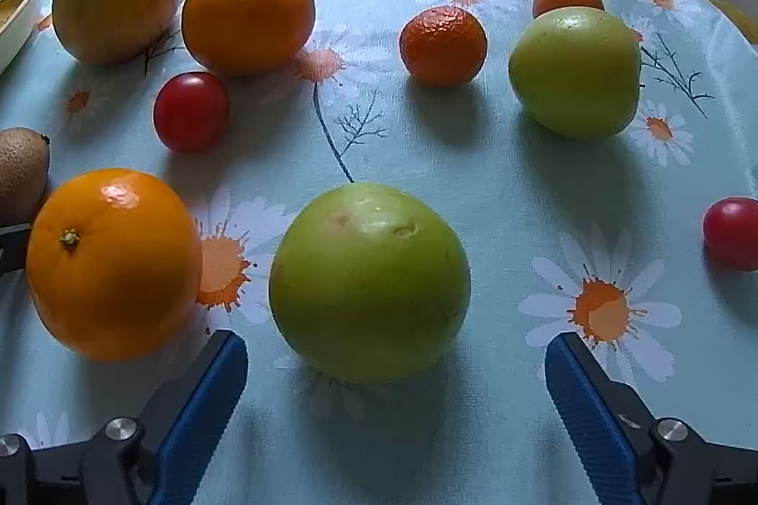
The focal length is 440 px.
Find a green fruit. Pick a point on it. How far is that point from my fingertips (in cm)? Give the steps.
Where the fingertips would meet: pixel (394, 343), depth ≈ 12.9 cm
Green fruit: pixel (369, 282), depth ≈ 9.3 cm
Forward = object depth − fingertip depth = 9.3 − 12.9 = -3.6 cm
Right of the fingertips ≈ -0.6 cm
Down from the fingertips ≈ -2.4 cm
Distance = √(forward² + right² + down²) = √((-3.6)² + (-0.6)² + (-2.4)²) = 4.4 cm
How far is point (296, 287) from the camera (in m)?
0.10
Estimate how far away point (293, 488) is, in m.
0.11
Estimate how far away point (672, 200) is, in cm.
16.0
